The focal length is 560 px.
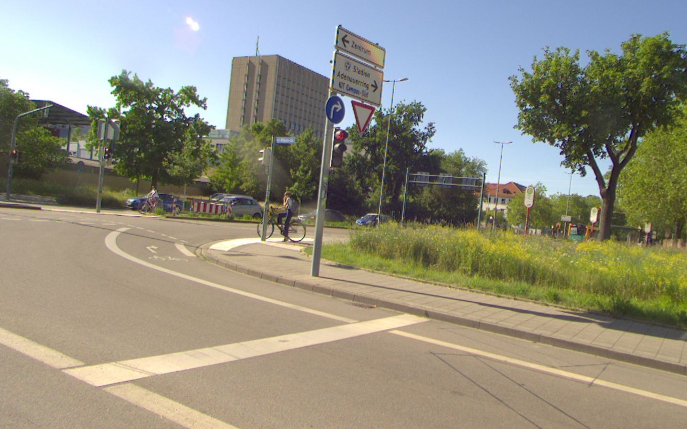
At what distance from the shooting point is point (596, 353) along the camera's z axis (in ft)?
26.1

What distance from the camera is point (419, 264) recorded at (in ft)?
47.7

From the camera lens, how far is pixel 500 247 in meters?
14.9

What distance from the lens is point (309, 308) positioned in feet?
29.9

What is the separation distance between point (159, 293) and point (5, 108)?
125 feet

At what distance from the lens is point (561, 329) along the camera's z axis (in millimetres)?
9099

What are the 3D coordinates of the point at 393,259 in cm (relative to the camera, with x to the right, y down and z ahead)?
(139, 119, 1513)

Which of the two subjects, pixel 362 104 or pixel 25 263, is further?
pixel 362 104

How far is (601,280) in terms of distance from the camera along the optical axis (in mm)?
12298

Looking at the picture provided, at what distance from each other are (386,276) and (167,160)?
3771cm

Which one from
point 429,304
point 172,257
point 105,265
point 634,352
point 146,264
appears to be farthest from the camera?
point 172,257

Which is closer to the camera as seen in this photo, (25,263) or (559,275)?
(25,263)

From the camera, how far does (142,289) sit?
9100 millimetres

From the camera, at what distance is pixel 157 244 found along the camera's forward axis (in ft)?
53.1

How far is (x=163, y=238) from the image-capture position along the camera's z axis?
1774cm

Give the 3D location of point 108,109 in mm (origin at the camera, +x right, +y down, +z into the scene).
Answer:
(-21754, -9369, 53421)

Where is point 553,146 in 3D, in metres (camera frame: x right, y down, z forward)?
(10.32, -3.22, 26.82)

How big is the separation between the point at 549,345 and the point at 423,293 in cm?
357

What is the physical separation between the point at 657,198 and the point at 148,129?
159 feet

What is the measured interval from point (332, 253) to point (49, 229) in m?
7.98

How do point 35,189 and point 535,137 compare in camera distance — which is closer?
point 535,137

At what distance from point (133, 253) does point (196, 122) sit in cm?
4449

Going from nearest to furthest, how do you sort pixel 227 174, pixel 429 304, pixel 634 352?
pixel 634 352 < pixel 429 304 < pixel 227 174
